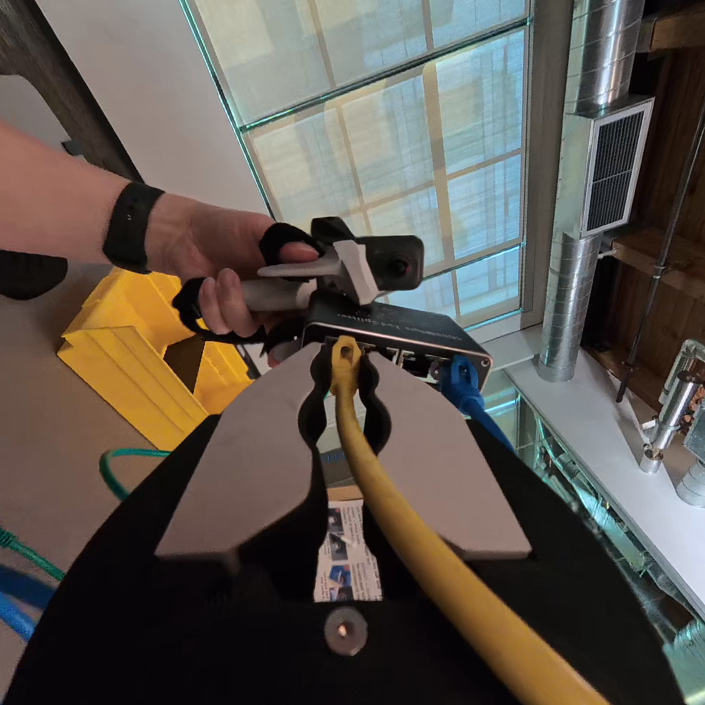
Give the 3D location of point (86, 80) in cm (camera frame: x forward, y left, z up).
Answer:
(219.1, 151.6, 153.5)

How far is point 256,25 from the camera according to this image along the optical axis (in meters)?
2.28

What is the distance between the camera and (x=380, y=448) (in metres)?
0.09

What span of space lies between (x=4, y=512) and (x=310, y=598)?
1.090ft

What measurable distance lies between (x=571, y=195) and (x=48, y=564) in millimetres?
2924

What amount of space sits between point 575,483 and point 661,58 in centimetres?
334.2

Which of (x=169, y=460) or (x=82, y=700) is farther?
(x=169, y=460)

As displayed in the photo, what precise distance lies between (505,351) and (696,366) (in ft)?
4.94

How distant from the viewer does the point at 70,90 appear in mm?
2116

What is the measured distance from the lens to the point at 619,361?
3.46 meters

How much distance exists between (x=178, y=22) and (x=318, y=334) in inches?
112.31

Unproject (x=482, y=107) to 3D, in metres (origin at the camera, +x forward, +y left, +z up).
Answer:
(2.781, -0.932, 1.745)

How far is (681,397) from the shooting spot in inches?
84.67

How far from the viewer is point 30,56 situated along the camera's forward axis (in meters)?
1.88

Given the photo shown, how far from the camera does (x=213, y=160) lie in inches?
100.57

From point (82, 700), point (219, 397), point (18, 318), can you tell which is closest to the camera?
point (82, 700)

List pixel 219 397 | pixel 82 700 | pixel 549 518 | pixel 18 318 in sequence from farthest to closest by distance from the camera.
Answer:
1. pixel 219 397
2. pixel 18 318
3. pixel 549 518
4. pixel 82 700

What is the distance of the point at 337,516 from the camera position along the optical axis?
0.55m

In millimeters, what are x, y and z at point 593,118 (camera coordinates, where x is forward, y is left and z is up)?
(2070, -1295, 1243)

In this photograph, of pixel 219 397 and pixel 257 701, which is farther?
pixel 219 397

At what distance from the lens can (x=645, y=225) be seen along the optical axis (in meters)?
2.89

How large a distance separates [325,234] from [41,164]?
20.1 centimetres

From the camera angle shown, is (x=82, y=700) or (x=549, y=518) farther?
(x=549, y=518)
